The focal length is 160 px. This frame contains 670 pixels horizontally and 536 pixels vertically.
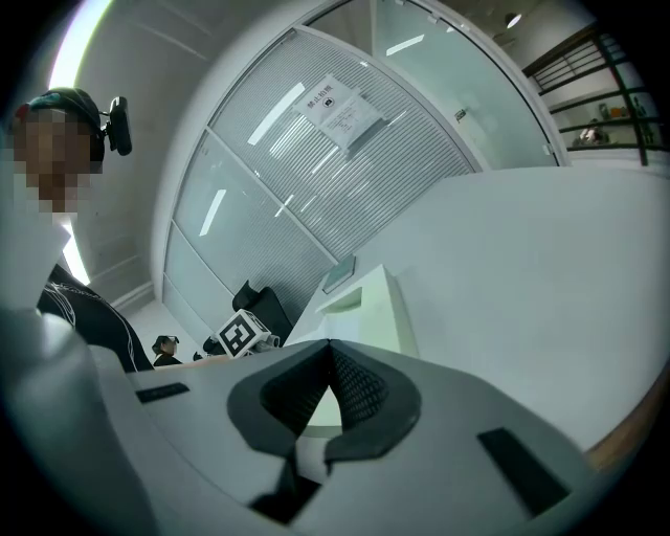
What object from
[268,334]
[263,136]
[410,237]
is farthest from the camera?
[263,136]

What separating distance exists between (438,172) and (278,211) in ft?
3.580

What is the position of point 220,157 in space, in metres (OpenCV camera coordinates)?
(-0.945, -0.896, 1.000)

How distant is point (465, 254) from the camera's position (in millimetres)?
246

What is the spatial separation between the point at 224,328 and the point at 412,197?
1.061 meters

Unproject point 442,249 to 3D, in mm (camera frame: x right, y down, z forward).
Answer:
(248, -34, 317)

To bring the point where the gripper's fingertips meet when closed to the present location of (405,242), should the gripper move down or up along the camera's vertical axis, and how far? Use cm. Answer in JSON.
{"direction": "up", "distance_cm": 13.0}

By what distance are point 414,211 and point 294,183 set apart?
771 mm

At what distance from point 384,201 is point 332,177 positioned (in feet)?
1.185

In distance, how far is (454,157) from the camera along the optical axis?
712 mm

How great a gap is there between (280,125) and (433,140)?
3.289ft

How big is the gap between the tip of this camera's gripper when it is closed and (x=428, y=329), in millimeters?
181

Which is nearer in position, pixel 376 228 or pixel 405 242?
pixel 405 242

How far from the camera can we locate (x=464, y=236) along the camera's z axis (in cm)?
28.3

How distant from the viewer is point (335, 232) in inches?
41.47

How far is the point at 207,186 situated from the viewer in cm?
112.5

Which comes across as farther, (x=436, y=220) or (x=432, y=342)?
(x=436, y=220)

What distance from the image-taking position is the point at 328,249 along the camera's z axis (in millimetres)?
1110

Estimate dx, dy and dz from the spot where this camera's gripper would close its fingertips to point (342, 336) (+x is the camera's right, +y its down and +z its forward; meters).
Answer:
(0.030, 0.125, 0.261)

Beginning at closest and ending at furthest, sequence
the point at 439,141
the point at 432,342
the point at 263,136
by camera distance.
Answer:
the point at 432,342 < the point at 439,141 < the point at 263,136

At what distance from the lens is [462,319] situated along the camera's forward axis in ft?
0.553

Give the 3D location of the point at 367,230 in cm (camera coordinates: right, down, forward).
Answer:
(22.5, -21.9, 99.9)

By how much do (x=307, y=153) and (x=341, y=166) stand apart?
0.820 ft

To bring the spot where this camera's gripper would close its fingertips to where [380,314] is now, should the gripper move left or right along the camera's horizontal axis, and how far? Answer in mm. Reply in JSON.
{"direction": "right", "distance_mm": 79}

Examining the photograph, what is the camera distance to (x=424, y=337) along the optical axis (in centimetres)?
19.7

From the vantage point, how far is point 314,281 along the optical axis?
124.4cm

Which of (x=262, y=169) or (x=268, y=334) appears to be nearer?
(x=268, y=334)
